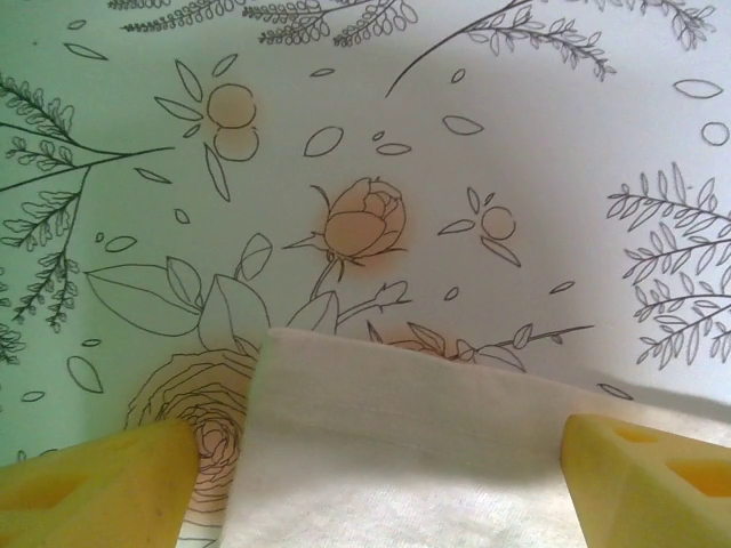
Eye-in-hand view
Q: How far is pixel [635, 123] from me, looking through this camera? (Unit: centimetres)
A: 10.2
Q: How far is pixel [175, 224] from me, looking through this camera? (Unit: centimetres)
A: 9.6
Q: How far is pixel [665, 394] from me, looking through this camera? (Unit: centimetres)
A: 10.1
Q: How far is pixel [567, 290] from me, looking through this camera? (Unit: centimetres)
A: 10.0
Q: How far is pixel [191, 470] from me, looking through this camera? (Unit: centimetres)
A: 9.3
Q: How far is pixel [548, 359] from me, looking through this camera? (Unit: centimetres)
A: 9.9
